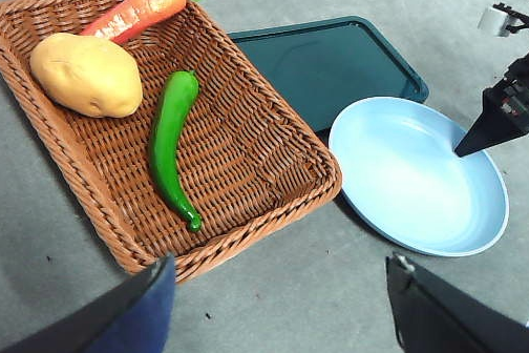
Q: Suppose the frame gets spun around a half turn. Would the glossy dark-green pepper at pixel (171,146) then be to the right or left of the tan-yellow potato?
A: left
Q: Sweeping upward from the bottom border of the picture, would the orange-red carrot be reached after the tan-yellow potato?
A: yes
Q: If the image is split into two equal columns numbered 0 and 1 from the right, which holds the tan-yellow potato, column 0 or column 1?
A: column 1
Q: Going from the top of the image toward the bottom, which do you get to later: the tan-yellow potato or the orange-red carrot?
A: the tan-yellow potato
